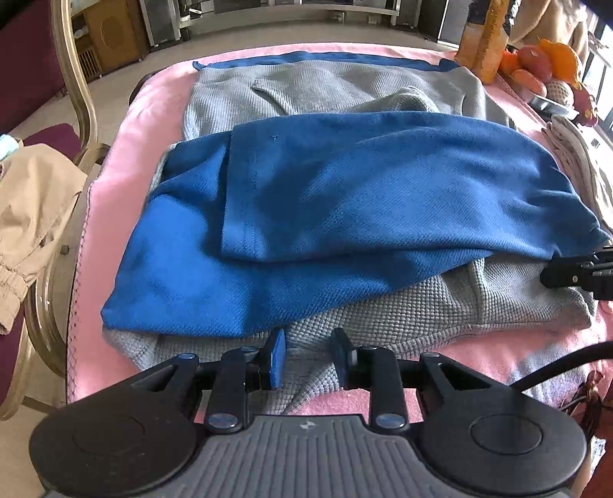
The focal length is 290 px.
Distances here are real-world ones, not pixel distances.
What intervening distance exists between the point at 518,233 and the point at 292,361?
19.6cm

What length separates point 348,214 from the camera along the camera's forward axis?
0.170m

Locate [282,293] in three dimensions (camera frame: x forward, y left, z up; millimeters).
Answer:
(160, 15, -13)

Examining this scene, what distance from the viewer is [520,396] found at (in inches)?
2.30

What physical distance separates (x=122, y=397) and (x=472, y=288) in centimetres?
18.6

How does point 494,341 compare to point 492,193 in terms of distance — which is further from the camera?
point 492,193

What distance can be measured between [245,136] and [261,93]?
14.4cm

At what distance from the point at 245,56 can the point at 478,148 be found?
15.35 inches

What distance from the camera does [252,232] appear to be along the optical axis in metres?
0.173

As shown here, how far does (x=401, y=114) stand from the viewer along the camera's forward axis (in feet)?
0.629

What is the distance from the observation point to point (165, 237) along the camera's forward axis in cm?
16.4

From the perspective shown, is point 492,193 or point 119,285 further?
point 492,193

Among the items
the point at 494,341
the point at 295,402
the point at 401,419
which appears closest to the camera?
the point at 401,419

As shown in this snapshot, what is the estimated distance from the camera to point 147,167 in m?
0.234

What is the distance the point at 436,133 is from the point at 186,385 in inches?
9.02

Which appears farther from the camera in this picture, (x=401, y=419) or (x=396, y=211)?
(x=396, y=211)

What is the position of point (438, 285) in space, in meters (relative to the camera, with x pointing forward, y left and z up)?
(0.158, -0.077, -0.009)

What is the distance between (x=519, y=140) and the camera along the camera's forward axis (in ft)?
0.669

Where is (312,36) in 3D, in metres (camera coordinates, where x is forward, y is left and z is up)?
(1.366, -0.020, 1.494)

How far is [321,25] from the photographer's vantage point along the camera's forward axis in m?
1.515

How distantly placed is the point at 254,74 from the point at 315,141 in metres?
0.219

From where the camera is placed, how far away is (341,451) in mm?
51

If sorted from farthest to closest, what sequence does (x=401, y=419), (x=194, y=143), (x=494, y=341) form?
(x=194, y=143), (x=494, y=341), (x=401, y=419)
